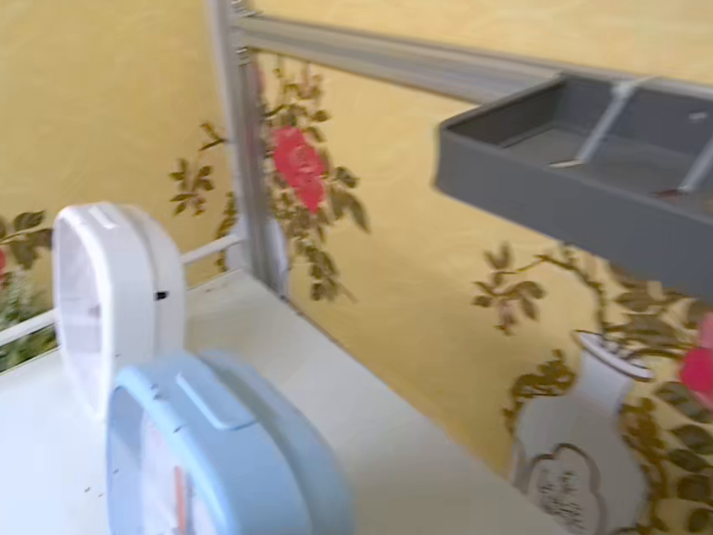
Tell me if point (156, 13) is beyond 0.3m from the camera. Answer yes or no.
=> yes
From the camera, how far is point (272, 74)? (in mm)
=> approximately 800mm
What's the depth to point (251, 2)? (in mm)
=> approximately 773mm
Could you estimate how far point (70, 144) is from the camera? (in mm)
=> approximately 712mm
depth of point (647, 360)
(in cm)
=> approximately 53.8cm
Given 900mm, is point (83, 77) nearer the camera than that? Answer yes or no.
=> yes
